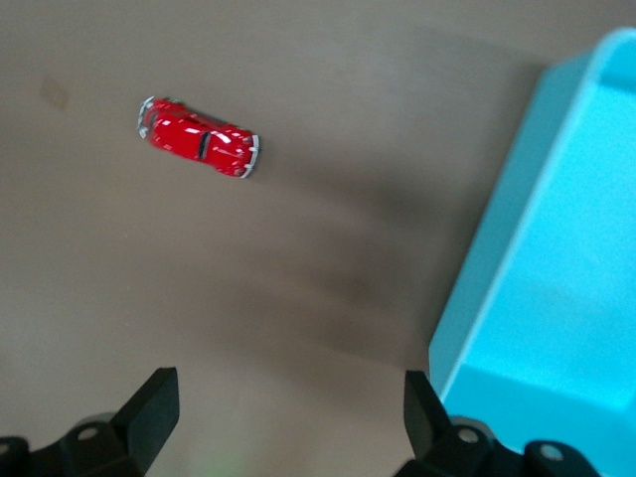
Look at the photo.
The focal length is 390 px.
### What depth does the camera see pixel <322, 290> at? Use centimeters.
Estimated at 41.1 centimeters.

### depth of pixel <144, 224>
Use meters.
0.412 meters from the camera.

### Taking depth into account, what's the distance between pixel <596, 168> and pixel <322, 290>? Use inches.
They're about 11.0 inches apart.

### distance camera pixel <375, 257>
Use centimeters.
39.2 centimeters, roughly.

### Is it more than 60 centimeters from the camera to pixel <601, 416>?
nope

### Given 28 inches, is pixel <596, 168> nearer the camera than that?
yep

